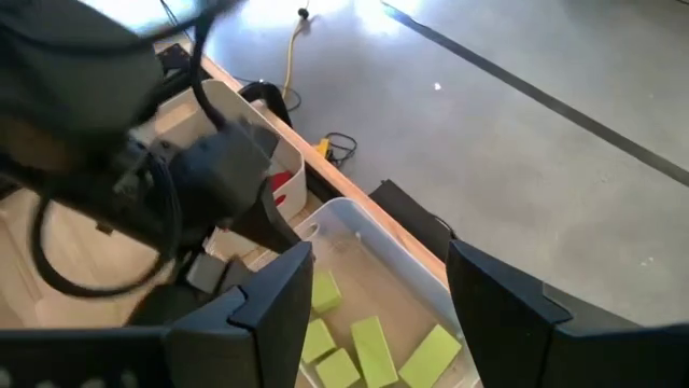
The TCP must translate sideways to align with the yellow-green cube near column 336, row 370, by 1.0 inches to the left.
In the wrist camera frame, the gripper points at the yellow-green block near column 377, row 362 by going down.
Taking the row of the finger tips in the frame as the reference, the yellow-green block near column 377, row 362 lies below it.
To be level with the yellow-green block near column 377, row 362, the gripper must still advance 6.1 inches.
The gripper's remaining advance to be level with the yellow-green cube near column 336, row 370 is 5.7 inches.
